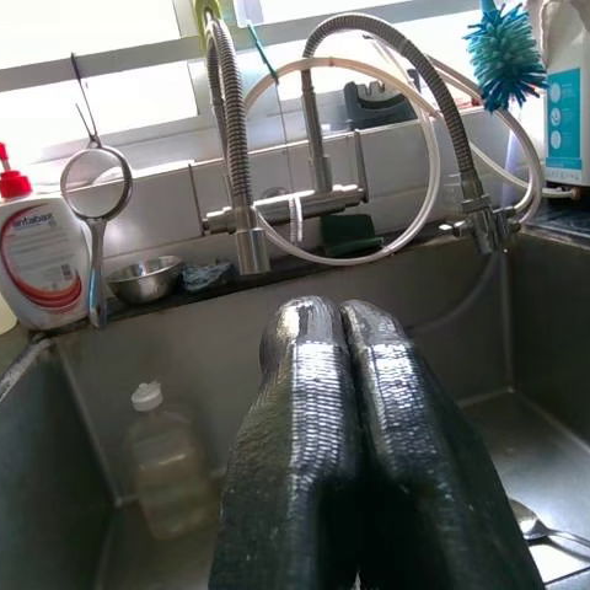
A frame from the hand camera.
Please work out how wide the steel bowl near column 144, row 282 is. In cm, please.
Approximately 7.5 cm.
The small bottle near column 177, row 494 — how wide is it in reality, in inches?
Approximately 2.9 in.
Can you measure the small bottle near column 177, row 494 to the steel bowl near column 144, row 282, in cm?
Approximately 22.7 cm.
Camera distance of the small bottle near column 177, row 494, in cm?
Approximately 51.1 cm.
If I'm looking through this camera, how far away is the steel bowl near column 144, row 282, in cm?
Approximately 51.6 cm.
